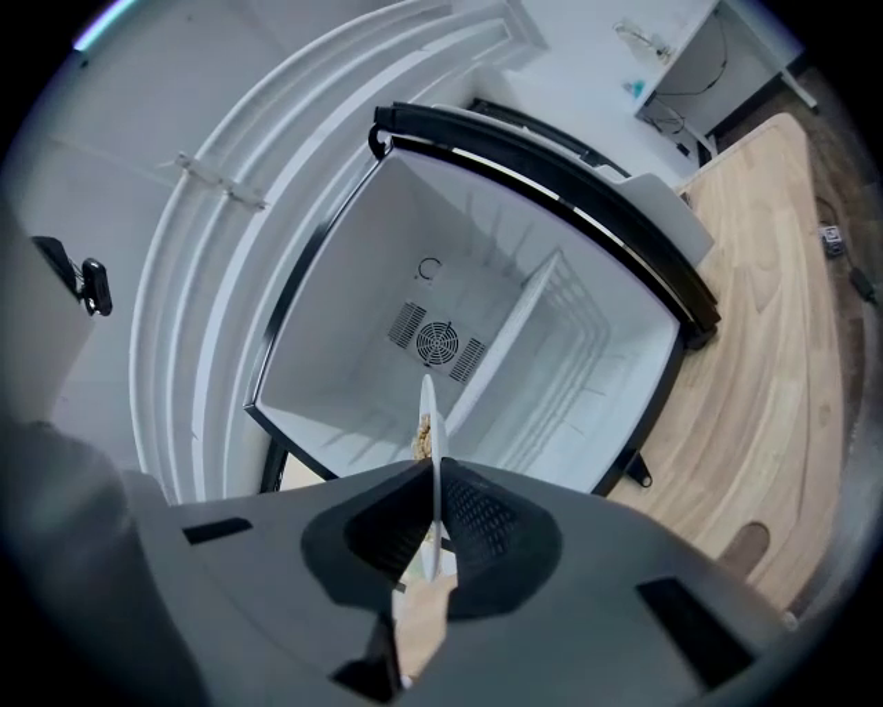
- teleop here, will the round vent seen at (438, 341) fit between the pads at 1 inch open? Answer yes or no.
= no
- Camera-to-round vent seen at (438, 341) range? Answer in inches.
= 15.9
